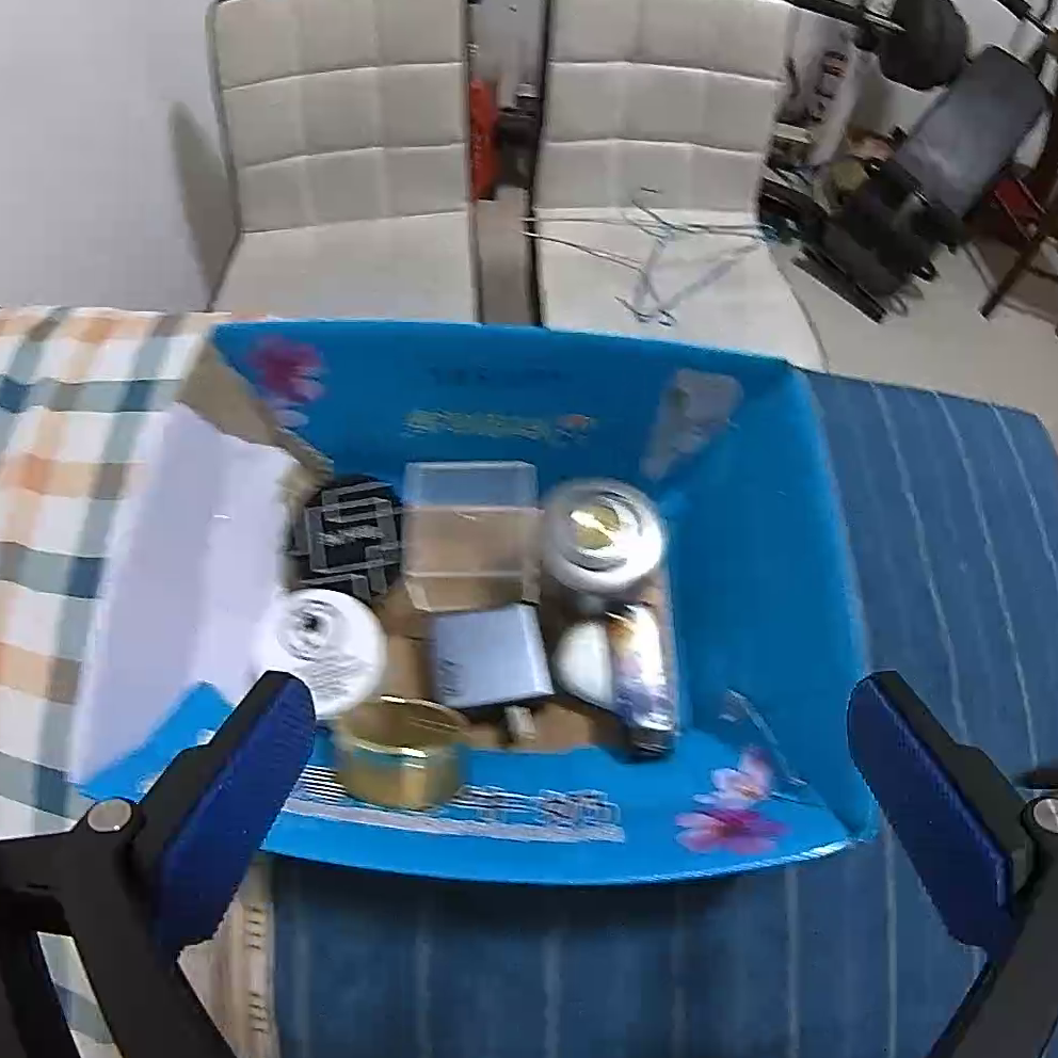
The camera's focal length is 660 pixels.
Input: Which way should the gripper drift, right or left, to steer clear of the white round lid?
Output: right
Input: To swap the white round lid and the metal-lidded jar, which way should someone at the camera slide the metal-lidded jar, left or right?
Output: left
